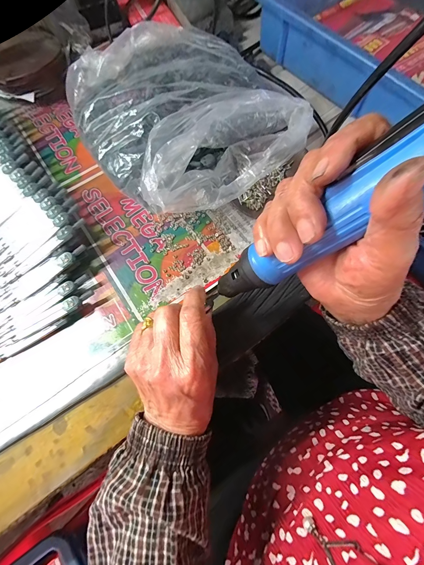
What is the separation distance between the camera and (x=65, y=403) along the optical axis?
0.260 metres

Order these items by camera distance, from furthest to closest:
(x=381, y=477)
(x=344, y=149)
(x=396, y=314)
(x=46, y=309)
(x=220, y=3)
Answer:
1. (x=220, y=3)
2. (x=46, y=309)
3. (x=381, y=477)
4. (x=396, y=314)
5. (x=344, y=149)

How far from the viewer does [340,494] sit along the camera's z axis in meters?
0.230

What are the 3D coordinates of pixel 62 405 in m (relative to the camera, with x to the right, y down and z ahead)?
(-0.143, 0.119, 0.259)

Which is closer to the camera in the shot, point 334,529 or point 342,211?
point 342,211

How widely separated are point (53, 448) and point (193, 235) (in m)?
0.255

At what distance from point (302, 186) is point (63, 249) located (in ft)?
0.846

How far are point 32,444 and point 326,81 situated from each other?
56.6cm

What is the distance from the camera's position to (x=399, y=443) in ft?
0.731

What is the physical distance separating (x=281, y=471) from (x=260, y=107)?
433 mm

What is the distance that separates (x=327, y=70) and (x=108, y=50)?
11.32 inches

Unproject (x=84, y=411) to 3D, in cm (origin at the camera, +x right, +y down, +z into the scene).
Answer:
(-12.3, 12.4, 25.9)

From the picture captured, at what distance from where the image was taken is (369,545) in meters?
0.188

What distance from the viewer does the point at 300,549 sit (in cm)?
21.9

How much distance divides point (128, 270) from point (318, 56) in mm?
385

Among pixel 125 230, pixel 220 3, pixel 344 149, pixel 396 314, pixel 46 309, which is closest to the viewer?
pixel 344 149

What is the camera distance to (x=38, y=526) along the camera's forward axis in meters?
0.706

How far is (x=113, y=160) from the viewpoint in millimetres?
337

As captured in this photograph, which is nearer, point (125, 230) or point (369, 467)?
point (369, 467)

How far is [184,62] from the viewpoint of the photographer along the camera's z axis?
1.124 ft

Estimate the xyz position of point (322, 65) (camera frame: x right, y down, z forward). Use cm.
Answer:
(15.3, -30.0, 37.2)

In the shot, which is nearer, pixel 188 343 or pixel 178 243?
pixel 188 343

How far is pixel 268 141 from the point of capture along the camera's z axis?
0.332 m
